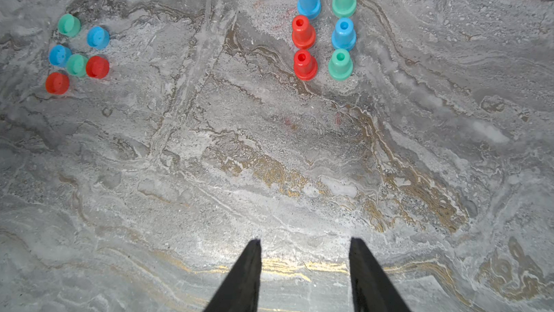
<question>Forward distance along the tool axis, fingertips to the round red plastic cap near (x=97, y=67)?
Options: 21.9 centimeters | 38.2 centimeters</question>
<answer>21.9 centimeters</answer>
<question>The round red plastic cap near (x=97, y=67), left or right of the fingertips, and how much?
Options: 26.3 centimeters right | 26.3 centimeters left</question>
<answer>26.3 centimeters left</answer>
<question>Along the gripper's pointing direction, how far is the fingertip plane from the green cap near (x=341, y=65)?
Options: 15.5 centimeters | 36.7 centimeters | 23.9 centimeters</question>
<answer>15.5 centimeters</answer>
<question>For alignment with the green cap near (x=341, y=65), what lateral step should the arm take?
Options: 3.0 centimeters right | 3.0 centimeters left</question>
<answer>3.0 centimeters right</answer>
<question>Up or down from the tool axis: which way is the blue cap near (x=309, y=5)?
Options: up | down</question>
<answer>up</answer>
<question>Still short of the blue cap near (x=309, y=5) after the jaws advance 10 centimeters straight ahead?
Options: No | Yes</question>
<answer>Yes</answer>
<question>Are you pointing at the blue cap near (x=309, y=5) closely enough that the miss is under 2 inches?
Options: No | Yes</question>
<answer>No</answer>
